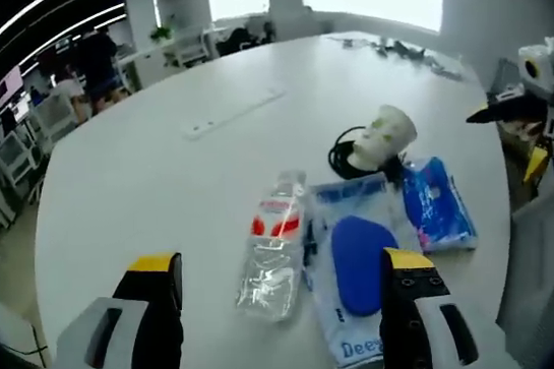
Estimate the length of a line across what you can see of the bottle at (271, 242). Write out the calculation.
True size ≈ 4.9 cm
Edges: (248, 238), (303, 249)
Size in pixels = √((303 − 248)² + (249 − 238)²) = 56 px
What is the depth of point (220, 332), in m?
0.155
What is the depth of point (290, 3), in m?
2.313
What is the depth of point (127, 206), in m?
0.284
